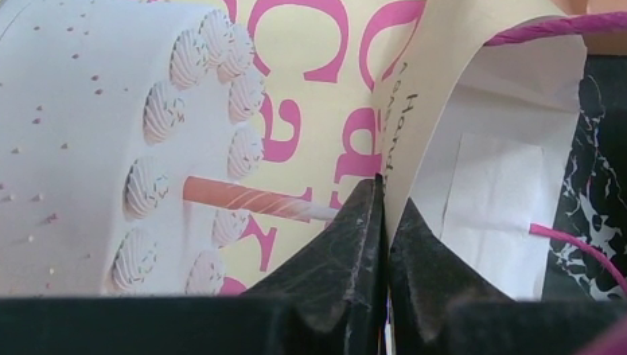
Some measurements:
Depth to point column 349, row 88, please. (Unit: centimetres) Point column 349, row 88 sits about 19.7 cm away.
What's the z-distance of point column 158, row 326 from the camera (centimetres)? Somewhere near 3.6 cm.
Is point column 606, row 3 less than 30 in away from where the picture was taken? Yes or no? Yes.
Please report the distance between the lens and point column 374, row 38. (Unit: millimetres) It's 197 mm away.
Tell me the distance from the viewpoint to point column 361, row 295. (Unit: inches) Close to 3.3 in.
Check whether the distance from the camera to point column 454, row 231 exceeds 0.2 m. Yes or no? Yes.
